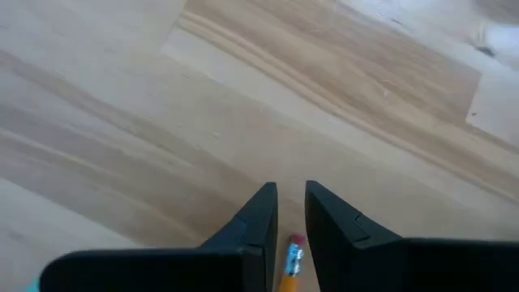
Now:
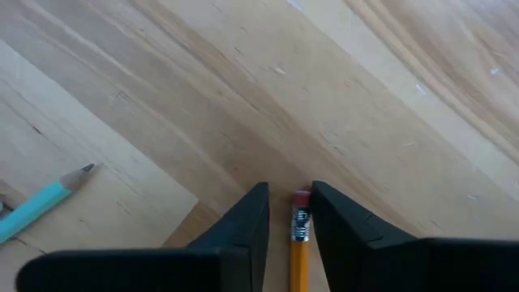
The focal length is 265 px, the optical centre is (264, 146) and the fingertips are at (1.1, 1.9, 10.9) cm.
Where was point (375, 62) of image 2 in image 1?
[292, 109]
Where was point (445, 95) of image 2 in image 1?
[354, 120]
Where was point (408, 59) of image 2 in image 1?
[316, 99]
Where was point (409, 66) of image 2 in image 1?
[318, 104]
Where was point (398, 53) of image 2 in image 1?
[307, 96]
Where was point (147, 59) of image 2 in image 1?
[104, 151]
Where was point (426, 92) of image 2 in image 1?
[339, 122]
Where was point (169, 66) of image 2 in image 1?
[123, 152]
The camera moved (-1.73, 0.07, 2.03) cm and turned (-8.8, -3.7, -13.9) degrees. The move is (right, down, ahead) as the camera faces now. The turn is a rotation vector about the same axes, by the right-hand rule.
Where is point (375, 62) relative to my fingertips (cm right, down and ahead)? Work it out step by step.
Same point in image 1: (292, 109)
Lens distortion: small
With the camera's turn undone = (292, 109) rotated by (8.8, 3.7, 13.9) degrees = (324, 76)
Disparity in x = 324 - 375 = -51 px
Pixels from centre = 324 - 264 = 60 px
Depth = (focal length × move right - pixels from centre × move ahead) / disparity = (265 × (-1.73) - 60 × 2.03) / (-51) = (-458.45 - 121.8) / (-51) = -580.25 / (-51) = 11.4 cm
Right of the camera = (x - centre x) × depth / focal length = (375 - 264) × 11.4 / 265 = 4.8 cm
Down from the camera = (y - centre y) × depth / focal length = (62 - 146) × 11.4 / 265 = -3.6 cm
From the fingertips = (right, down, depth) - fingertips = (4.8, -3.6, 11.4) - (1.1, 1.9, 10.9) = (3.7, -5.5, 0.5) cm
Between the fingers? no
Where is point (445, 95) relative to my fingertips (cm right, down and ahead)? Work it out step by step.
Same point in image 1: (354, 120)
Lens distortion: small
With the camera's turn undone = (354, 120) rotated by (8.8, 3.7, 13.9) degrees = (384, 103)
Disparity in x = 384 - 445 = -61 px
Pixels from centre = 384 - 264 = 120 px
Depth = (focal length × move right - pixels from centre × move ahead) / disparity = (265 × (-1.73) - 120 × 2.03) / (-61) = (-458.45 - 243.6) / (-61) = -702.05 / (-61) = 11.5 cm
Right of the camera = (x - centre x) × depth / focal length = (445 - 264) × 11.5 / 265 = 7.9 cm
Down from the camera = (y - centre y) × depth / focal length = (95 - 146) × 11.5 / 265 = -2.2 cm
From the fingertips = (right, down, depth) - fingertips = (7.9, -2.2, 11.5) - (1.1, 1.9, 10.9) = (6.8, -4.1, 0.6) cm
Between the fingers? no
